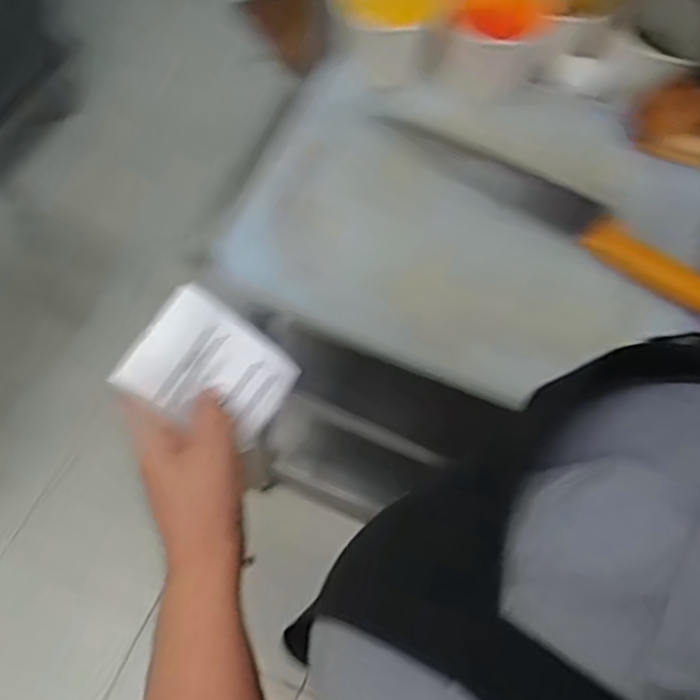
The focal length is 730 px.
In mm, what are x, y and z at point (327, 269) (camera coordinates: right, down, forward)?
(-20, -71, 639)

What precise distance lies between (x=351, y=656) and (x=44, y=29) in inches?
73.75

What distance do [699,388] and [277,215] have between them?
1.368 ft

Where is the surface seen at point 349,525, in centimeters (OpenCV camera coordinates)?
(-0.2, 33.6, 139.0)

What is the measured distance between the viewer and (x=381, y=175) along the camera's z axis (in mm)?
686

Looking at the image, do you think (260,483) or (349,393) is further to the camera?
(260,483)

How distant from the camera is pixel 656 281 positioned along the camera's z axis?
0.65 meters

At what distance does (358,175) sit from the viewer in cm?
68.2

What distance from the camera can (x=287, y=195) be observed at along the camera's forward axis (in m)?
0.66

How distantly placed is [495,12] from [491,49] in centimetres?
6.7

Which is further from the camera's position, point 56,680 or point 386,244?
point 56,680

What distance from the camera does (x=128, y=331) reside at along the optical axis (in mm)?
1631

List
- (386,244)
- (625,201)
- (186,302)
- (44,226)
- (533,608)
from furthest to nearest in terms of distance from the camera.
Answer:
(44,226) > (625,201) > (386,244) > (186,302) > (533,608)

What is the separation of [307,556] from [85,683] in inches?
19.52

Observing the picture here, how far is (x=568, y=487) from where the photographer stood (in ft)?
0.99

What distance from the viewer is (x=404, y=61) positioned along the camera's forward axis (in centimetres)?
69.4

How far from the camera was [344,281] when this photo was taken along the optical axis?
63.5 cm

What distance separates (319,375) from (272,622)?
56.6cm

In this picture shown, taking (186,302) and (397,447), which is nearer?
(186,302)

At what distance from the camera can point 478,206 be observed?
67.1cm

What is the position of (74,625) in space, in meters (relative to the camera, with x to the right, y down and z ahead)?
(-0.542, 0.542, 1.387)

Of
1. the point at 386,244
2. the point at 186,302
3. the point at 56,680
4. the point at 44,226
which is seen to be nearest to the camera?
the point at 186,302

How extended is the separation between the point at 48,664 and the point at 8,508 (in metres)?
0.31
